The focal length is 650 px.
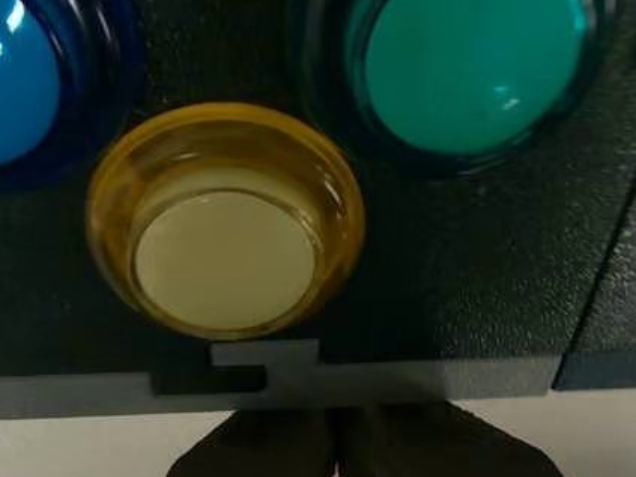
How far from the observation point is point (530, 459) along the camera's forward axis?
0.083 meters

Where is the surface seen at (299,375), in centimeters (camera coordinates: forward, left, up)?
(9.5, 0.3, -2.0)

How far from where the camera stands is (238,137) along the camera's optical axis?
0.067 m

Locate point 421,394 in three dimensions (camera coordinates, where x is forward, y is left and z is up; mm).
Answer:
(99, -16, -24)

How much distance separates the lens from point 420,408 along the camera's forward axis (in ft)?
0.331

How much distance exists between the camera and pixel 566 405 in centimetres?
25.3

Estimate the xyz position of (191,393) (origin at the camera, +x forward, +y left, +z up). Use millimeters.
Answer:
(97, 19, -23)

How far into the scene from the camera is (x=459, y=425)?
9.4 cm

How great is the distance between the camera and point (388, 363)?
95 millimetres

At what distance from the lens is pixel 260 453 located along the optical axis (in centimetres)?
8.7

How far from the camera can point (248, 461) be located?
85mm

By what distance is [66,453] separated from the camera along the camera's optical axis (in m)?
0.245
